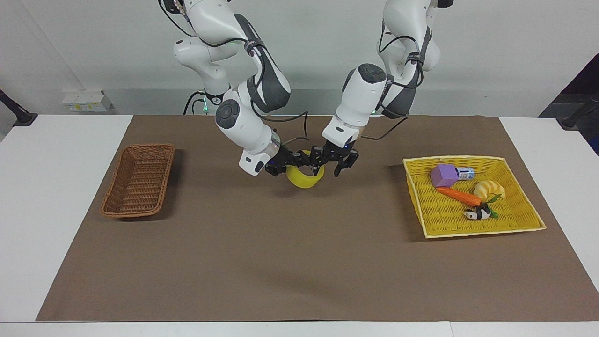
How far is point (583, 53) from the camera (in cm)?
173.3
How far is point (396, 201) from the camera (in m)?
1.000
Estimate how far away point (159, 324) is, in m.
0.772
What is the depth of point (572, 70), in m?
1.827
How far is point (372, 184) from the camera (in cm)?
104.1
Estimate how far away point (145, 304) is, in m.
0.799
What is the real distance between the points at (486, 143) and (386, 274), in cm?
71.7
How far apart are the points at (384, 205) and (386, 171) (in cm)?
14.7
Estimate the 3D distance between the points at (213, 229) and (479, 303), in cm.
81.7
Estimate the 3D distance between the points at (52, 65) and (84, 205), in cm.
129.5
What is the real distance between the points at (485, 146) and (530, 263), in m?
0.468
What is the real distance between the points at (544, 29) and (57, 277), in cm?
247.7
